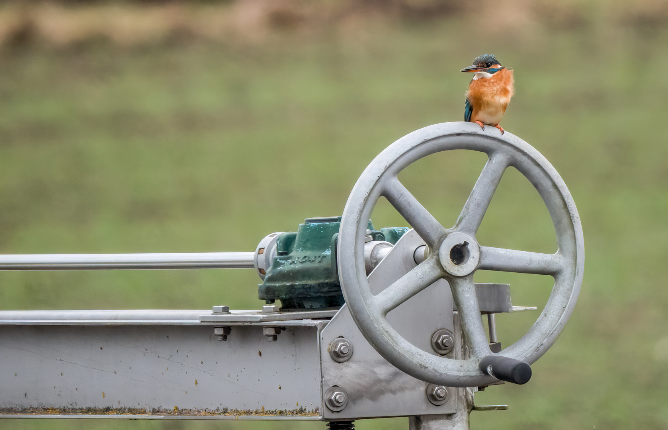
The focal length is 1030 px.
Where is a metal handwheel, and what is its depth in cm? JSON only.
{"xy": [459, 252], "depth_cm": 149.3}
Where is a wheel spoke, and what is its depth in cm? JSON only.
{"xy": [520, 261], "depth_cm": 152.4}
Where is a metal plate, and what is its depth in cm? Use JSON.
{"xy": [375, 369], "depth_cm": 158.0}
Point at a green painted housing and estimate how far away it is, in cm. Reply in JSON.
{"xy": [311, 264], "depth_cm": 170.0}
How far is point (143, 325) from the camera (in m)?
1.731
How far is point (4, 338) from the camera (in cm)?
183.2
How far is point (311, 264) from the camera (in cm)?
170.0
